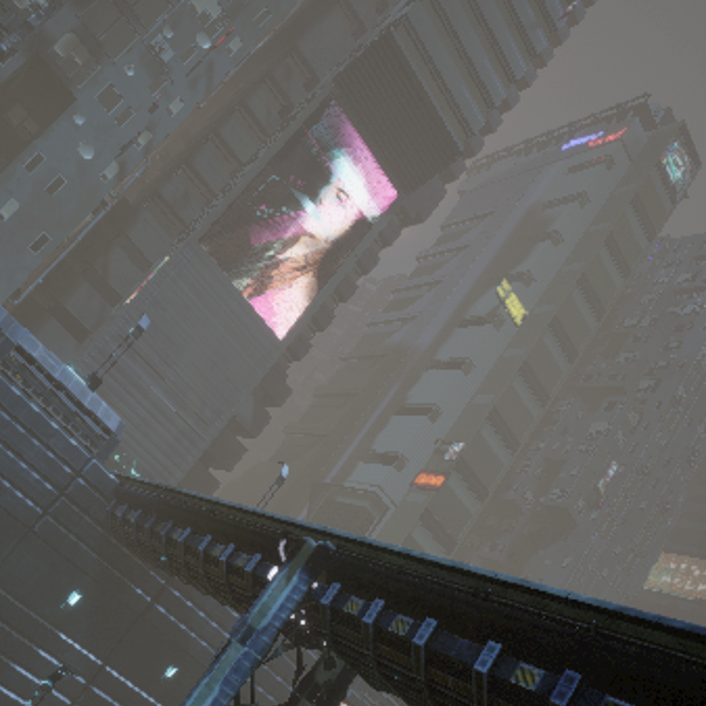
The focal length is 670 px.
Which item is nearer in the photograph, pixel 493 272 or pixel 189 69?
pixel 189 69

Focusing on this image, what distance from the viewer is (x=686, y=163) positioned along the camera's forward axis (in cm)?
8555

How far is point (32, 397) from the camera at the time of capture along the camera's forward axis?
2373 cm

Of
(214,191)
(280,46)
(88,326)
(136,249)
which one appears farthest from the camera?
(280,46)

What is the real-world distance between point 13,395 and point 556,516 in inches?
2418

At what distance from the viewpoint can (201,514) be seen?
19.0 m

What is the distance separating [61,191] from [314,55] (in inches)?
859

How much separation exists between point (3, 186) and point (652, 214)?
68566mm

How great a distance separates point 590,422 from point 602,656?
71.4 m

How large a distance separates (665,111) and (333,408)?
50.3 m

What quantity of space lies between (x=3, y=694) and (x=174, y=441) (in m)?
18.7

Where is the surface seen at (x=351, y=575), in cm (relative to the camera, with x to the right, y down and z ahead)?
(-2, 465, 1354)

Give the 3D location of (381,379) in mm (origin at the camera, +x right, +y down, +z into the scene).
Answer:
(2646, 3270, 74078)

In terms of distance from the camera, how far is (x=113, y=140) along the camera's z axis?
39.0 m

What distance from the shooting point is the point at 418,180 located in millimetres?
50791

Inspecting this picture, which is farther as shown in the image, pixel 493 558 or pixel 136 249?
pixel 493 558

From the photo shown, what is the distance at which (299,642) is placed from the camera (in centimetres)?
1435

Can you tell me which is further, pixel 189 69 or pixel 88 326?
pixel 189 69

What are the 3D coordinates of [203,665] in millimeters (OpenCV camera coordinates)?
(-6408, 13669, 26847)

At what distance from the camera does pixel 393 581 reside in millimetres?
12649

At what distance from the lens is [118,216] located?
40.4 m

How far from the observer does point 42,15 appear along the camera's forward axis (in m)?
34.9

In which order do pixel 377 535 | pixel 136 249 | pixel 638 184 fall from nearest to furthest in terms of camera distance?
pixel 136 249 → pixel 377 535 → pixel 638 184
